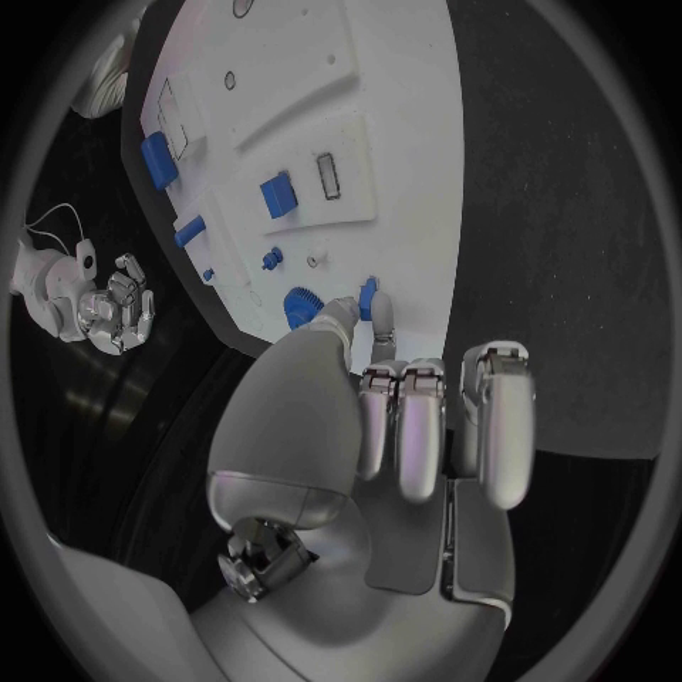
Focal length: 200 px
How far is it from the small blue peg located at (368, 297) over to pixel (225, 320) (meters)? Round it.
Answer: Looks like 0.40 m.
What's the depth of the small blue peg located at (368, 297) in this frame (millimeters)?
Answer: Maybe 135 mm.
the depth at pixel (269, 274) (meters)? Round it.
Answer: 0.21 m or so.
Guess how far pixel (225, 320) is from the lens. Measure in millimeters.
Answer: It's 400 mm away.
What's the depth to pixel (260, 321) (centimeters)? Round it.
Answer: Depth: 30 cm.
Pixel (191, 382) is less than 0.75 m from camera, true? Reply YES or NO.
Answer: NO
